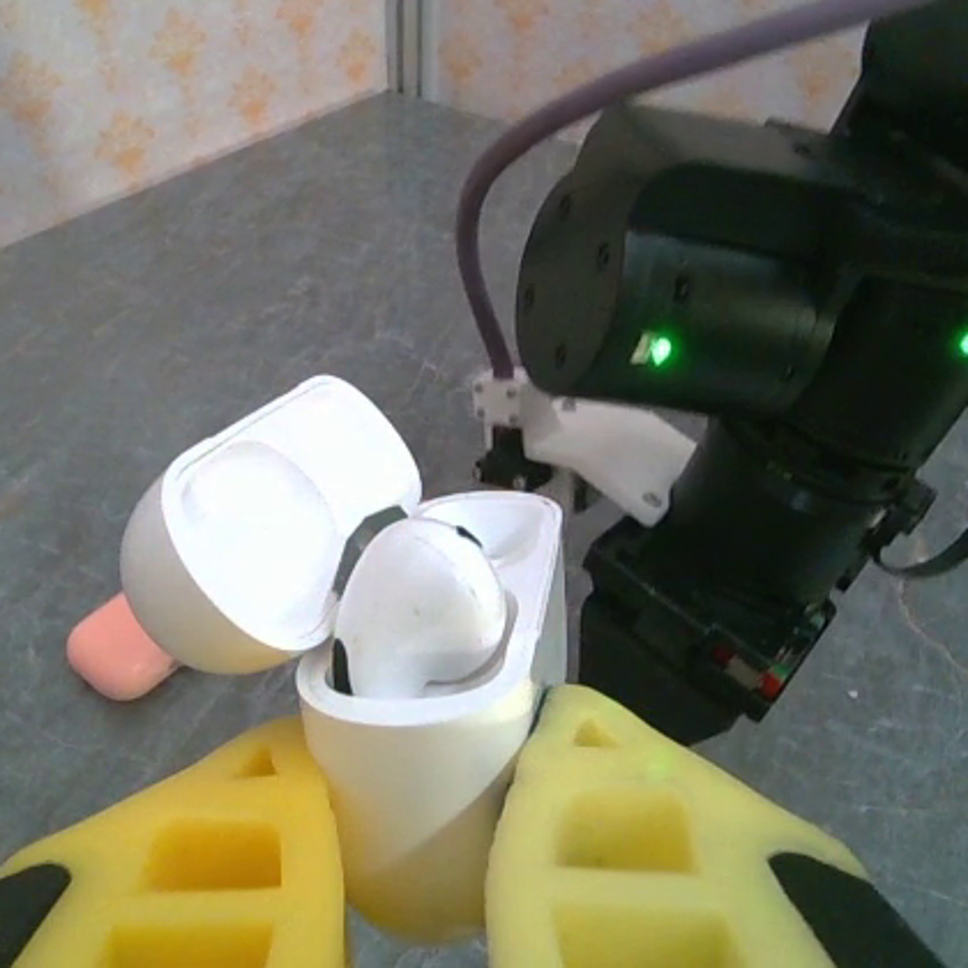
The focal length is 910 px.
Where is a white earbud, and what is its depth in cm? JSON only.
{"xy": [425, 595], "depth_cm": 7.8}
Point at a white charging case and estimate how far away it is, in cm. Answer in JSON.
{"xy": [413, 828], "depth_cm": 7.5}
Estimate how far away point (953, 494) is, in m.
0.472
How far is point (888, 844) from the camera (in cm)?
32.9
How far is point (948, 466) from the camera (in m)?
0.489
